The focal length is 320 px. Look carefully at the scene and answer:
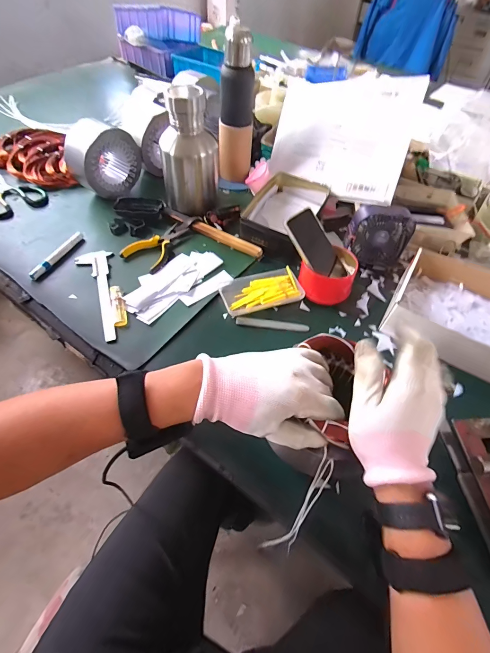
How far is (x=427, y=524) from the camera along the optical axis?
0.876 feet

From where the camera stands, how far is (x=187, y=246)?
69.5cm

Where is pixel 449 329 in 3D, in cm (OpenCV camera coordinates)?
(34.3, 0.5, 54.3)

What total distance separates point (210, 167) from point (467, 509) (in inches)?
29.28

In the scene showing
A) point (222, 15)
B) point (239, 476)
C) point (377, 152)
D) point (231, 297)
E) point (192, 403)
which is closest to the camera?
point (192, 403)

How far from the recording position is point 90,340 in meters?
0.534

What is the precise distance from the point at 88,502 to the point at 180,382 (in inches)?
41.23

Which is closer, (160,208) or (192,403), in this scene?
(192,403)

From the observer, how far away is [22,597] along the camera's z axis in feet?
3.074

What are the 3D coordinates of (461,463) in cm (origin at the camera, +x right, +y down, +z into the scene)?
(31.2, 19.8, 46.6)

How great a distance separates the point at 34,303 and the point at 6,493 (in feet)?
1.278

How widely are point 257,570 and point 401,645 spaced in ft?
2.794

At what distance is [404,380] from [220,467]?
27.3 cm

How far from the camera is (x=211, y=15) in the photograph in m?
2.036

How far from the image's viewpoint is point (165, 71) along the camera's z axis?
1.307 meters

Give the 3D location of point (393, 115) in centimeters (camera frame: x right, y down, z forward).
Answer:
(30.9, -43.8, 67.1)

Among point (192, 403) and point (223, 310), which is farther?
point (223, 310)

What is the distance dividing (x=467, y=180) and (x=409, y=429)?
854 millimetres

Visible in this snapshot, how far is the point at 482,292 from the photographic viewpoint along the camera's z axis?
2.000 feet

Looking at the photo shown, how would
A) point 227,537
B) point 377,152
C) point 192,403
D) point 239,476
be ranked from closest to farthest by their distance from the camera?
point 192,403 → point 239,476 → point 377,152 → point 227,537

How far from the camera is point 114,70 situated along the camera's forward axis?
1.313 metres

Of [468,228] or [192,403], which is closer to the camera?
[192,403]

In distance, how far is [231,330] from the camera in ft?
1.898
